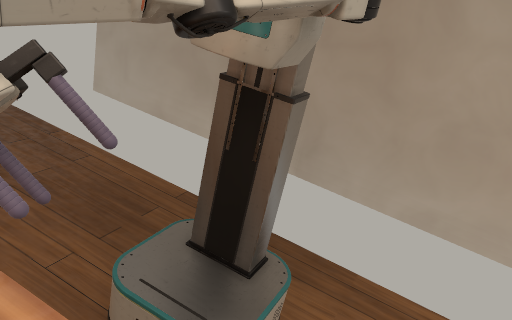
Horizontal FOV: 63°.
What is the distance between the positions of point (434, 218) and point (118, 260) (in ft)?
6.120

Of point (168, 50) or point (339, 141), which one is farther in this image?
point (168, 50)

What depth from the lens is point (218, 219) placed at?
4.522 ft

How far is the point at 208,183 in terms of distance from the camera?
1358mm

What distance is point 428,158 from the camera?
2384 mm

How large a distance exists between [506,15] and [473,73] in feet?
0.988

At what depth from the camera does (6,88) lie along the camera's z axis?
0.411 meters

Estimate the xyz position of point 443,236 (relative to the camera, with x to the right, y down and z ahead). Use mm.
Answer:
(1101, 449, 2461)

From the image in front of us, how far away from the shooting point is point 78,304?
145.9 centimetres

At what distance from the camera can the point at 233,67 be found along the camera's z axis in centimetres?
120.8

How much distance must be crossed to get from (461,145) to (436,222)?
1.582 ft

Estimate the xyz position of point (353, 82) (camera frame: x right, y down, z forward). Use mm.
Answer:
(575, -457, 2470)

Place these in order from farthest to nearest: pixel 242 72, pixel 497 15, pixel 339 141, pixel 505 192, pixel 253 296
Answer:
pixel 339 141, pixel 505 192, pixel 497 15, pixel 253 296, pixel 242 72

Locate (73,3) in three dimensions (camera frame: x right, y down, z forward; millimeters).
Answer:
(-212, -182, 487)

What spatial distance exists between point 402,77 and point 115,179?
1679 millimetres

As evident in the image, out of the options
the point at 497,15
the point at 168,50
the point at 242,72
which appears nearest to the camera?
the point at 242,72

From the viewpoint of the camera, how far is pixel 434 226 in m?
2.470

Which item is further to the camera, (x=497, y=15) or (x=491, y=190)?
(x=491, y=190)

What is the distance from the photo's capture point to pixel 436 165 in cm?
237.4

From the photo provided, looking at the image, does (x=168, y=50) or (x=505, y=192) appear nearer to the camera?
(x=505, y=192)

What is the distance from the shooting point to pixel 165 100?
124.89 inches

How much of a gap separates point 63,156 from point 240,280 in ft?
4.980

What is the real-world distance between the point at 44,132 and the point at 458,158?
2.454m
